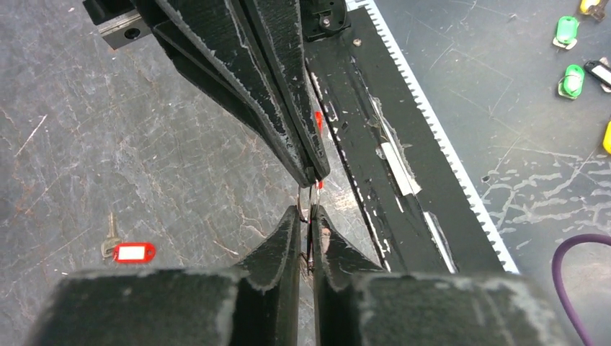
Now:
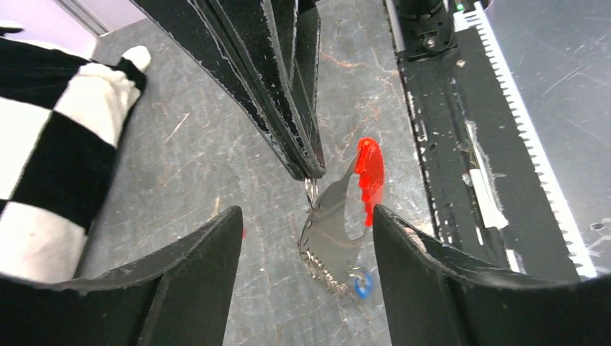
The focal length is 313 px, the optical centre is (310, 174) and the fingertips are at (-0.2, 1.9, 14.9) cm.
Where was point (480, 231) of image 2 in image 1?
[399, 199]
